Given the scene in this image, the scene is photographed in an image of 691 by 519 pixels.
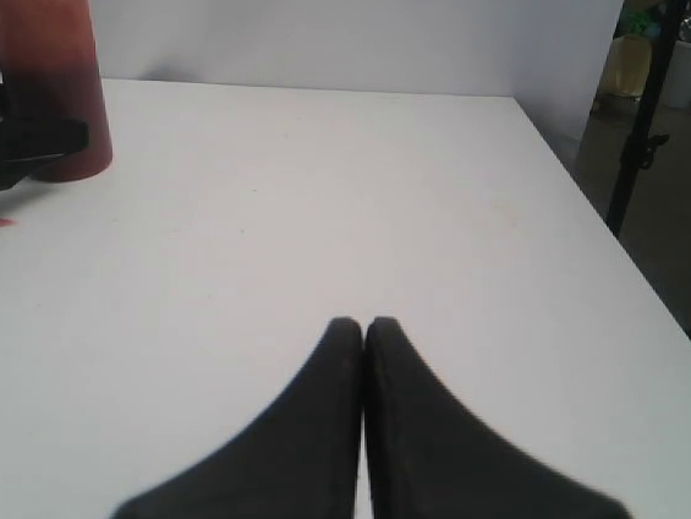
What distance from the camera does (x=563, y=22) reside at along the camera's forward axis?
68.2 cm

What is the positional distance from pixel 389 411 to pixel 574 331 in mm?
355

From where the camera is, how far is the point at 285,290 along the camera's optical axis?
41.6 cm

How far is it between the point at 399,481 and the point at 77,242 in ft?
1.415

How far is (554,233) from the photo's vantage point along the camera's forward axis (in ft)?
1.649

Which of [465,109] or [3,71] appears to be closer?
[3,71]

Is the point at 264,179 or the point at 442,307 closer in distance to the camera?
the point at 442,307

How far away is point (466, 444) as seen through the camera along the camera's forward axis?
0.240ft

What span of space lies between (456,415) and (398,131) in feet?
1.914

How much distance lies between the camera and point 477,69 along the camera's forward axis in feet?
2.349

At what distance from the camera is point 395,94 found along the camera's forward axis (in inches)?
28.56

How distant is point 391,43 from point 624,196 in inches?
16.41

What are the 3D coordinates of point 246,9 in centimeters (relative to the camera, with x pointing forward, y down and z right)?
(67.2, -28.3, -11.2)

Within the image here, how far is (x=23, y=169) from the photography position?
0.446m

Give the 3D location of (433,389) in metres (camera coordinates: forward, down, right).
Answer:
(0.089, 0.019, 0.013)

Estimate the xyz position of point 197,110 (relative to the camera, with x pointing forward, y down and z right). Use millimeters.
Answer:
(648, -161, -160)

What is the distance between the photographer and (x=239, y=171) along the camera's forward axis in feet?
1.793

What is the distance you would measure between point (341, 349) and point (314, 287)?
1.050 feet

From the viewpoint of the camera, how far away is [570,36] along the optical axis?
0.692m

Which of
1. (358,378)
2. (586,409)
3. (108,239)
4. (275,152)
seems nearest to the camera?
(358,378)

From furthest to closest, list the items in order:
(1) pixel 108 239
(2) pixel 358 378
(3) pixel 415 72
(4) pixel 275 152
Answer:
(3) pixel 415 72 > (4) pixel 275 152 > (1) pixel 108 239 > (2) pixel 358 378

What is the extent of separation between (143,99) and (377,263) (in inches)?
14.66
